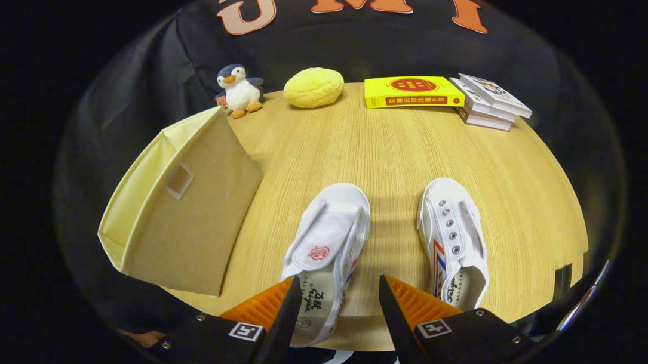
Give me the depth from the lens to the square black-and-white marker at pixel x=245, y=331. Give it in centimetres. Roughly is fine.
6 cm

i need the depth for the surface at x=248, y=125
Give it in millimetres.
551 mm

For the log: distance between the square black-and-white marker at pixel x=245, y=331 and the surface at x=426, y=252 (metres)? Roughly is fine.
0.23 m

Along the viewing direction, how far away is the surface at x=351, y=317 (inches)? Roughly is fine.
7 in

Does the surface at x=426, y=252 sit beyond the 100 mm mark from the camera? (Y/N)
Y

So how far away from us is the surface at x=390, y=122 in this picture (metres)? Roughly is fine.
0.41 m

